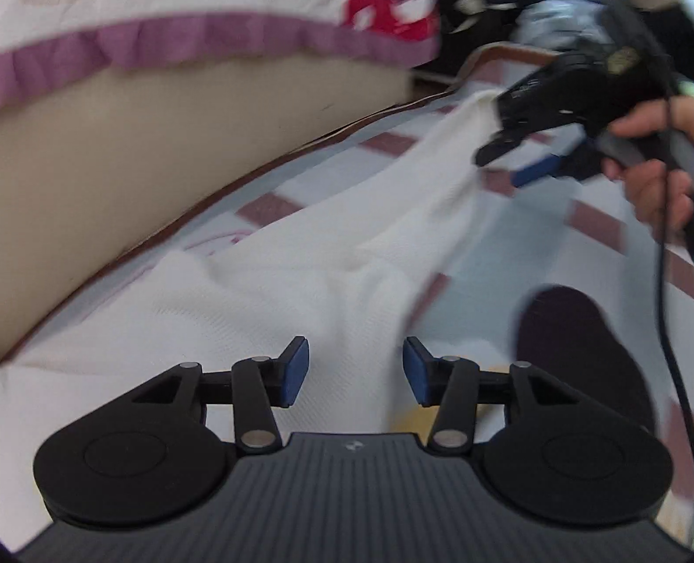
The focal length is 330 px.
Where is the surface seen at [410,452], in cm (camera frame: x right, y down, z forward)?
(1.3, 3.6, 6.1)

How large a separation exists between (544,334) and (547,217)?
0.15 meters

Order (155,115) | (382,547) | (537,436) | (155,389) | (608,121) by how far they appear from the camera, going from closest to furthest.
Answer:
(382,547) < (537,436) < (155,389) < (608,121) < (155,115)

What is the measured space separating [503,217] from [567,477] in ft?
0.88

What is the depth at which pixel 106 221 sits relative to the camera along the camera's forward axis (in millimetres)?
257

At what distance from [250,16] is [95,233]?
0.888 ft

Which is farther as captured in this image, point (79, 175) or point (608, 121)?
point (79, 175)

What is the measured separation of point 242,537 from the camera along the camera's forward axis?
3.9cm

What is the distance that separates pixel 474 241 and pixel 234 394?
0.735ft

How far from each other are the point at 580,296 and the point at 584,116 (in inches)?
5.25

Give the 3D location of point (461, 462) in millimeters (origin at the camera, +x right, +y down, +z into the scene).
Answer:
(23, 36, 56)

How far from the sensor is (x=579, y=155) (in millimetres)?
206

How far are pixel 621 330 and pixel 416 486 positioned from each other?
0.743 ft

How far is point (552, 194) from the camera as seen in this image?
1.011ft

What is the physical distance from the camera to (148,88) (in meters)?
0.23

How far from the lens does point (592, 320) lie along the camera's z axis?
0.18 meters

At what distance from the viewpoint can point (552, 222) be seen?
267 mm

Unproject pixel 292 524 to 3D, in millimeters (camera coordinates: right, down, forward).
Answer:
(-9, 40, 43)

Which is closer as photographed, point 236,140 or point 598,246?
point 598,246

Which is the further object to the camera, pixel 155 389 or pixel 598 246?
pixel 598 246

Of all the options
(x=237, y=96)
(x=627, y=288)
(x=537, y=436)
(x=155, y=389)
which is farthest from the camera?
(x=237, y=96)

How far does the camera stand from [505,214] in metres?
0.28

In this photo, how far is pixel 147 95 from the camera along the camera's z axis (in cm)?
23.1
